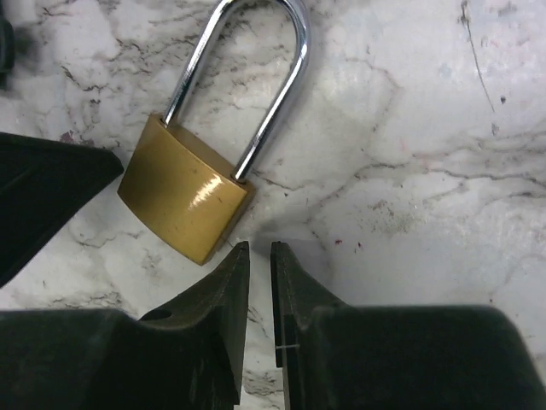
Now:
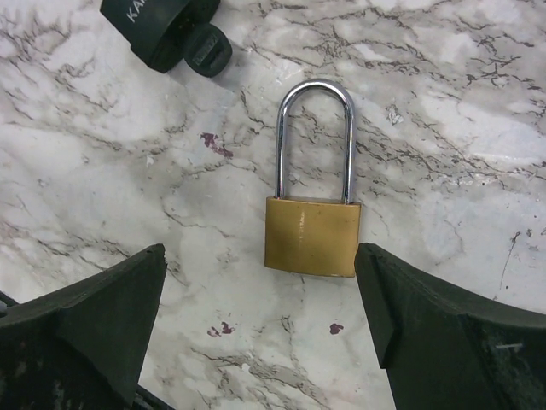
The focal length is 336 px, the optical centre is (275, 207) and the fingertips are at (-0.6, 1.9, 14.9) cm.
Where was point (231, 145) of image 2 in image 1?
[87, 132]
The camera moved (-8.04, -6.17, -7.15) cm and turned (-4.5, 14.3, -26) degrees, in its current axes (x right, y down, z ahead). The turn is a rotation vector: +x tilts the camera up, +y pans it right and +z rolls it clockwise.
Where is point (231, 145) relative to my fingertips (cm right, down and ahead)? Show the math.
Same point in image 1: (87, 132)
Lens distortion: small
With the camera's turn undone = (87, 132) rotated by (4.5, -14.3, 26) degrees = (25, -26)
Parallax in x = 25 - 231 = -206 px
Pixels from centre = 25 - 275 = -250 px
Depth = (focal length × move right - pixels from centre × move ahead) / parallax = (336 × (-8.04) - (-250) × (-7.15)) / (-206) = (-2701.44 - 1787.5) / (-206) = -4488.94 / (-206) = 21.8 cm
Right of the camera = (x - centre x) × depth / focal length = (231 - 275) × 21.8 / 336 = -2.9 cm
Down from the camera = (y - centre y) × depth / focal length = (145 - 207) × 21.8 / 336 = -4.0 cm
Offset = (right, down, depth) - fingertips = (-2.9, -4.0, 21.8) - (-0.6, 1.9, 14.9) = (-2.3, -5.9, 6.9) cm
Would closing now pinch that exact spot? no
